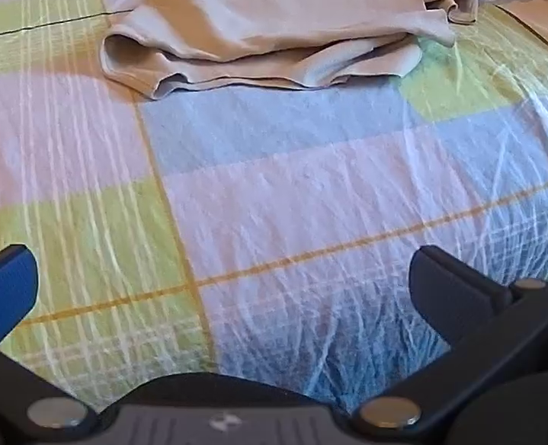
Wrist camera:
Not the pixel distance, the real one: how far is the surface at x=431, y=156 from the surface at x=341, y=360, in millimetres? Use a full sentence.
A string stretched from the surface at x=431, y=156 to the surface at x=341, y=360 would measure 133mm.
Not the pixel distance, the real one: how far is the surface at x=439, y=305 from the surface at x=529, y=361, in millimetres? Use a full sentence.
A string stretched from the surface at x=439, y=305 to the surface at x=529, y=361 would measure 46mm.
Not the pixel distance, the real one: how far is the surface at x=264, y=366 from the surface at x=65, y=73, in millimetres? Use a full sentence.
A string stretched from the surface at x=264, y=366 to the surface at x=65, y=73 would measure 244mm.
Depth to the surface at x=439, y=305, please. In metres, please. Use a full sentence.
The depth of the surface at x=439, y=305 is 0.128m.
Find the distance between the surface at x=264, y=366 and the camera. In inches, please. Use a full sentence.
Relative to the camera, the surface at x=264, y=366 sits at a depth of 10.7in.
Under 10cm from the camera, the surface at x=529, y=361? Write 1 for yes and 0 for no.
1
